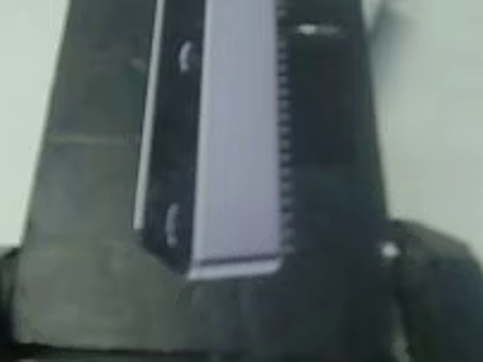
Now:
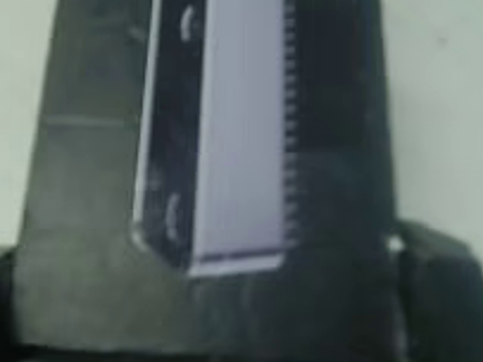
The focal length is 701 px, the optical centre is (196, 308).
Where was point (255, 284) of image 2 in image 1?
moved
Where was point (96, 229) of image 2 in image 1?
moved
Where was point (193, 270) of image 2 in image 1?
moved
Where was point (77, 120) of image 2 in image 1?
moved
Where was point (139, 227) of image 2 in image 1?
moved
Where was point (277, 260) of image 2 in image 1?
moved
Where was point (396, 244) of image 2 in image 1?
on the gripper
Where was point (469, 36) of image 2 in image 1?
out of view
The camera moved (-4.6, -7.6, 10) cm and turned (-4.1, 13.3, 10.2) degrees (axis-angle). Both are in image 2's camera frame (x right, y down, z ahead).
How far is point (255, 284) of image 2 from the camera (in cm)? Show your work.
Same point in image 1: it moved, so can't triangulate
Depth ~ 9.8 cm
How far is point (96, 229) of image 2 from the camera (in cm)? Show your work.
Same point in image 1: it moved, so can't triangulate
Depth ~ 10.3 cm
